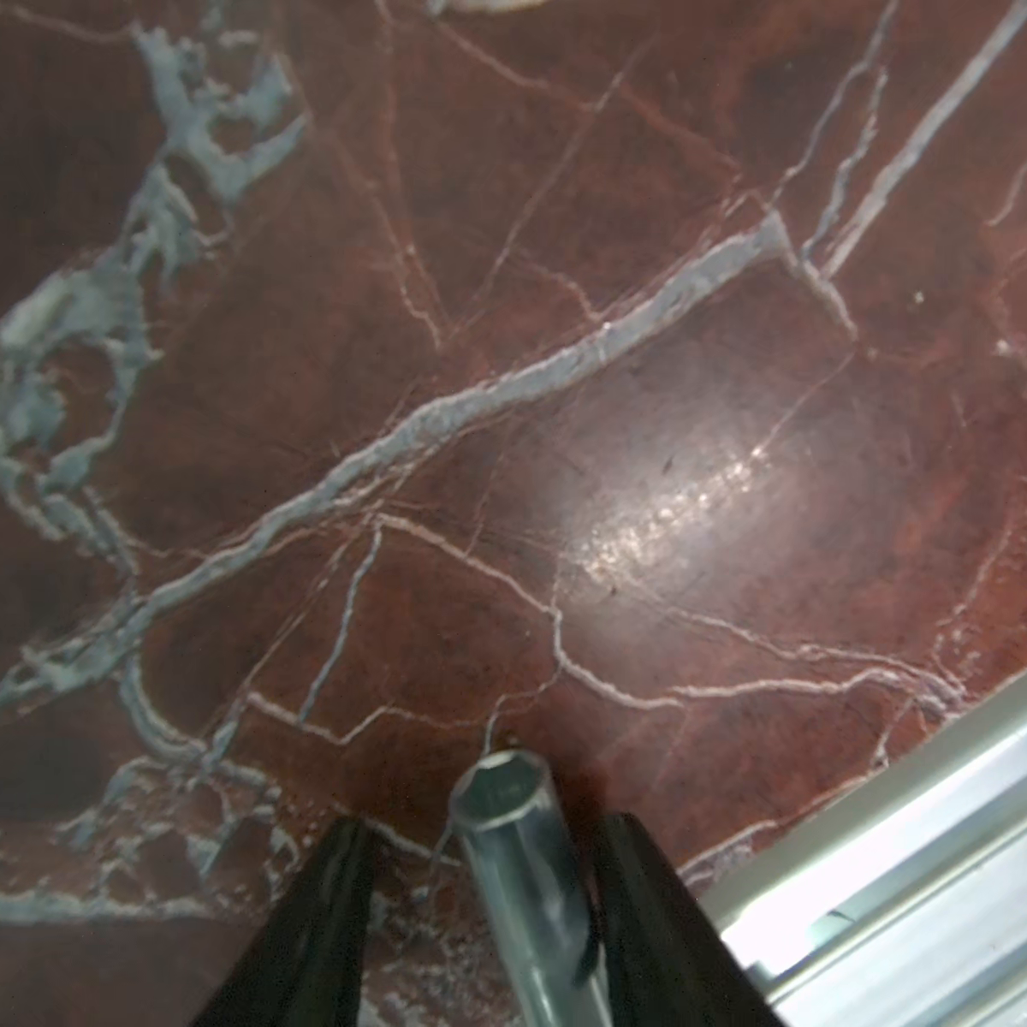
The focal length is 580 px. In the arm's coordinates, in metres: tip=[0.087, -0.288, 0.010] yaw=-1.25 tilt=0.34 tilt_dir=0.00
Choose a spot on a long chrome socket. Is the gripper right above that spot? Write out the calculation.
Long chrome socket: pixel (519, 880)
Going straight down, the gripper lands at: (479, 837)
Error right in the image ~ 0.005 m
Error up in the image ~ -0.003 m
Image right, in the arm's axes = (cos(yaw), sin(yaw)) = (cos(-1.25), sin(-1.25)) = (0.315, -0.949)
Image up, in the arm's axes = (-sin(yaw), cos(yaw)) = (0.949, 0.315)
Move = error right * image right + error up * image up = 0.005 * (0.315, -0.949) + (-0.003) * (0.949, 0.315) = (-0.001, -0.006) m
New position = tip + move = (0.087, -0.288) + (-0.001, -0.006) = (0.086, -0.294) m
Length of the move = sqrt((-0.001)**2 + (-0.006)**2) = 0.006 m
Lined up (within 0.02 m)? 0.006 < 0.02, so yes
